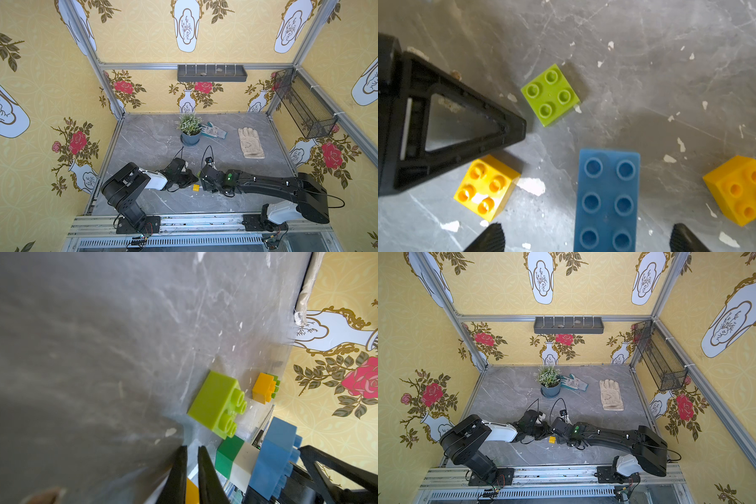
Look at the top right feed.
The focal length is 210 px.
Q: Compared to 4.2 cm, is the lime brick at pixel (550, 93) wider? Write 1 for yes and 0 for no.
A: 0
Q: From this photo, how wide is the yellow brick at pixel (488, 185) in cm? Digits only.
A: 3.4
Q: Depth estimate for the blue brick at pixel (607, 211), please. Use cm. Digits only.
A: 9.3
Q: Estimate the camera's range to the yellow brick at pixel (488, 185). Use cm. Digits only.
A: 14.6
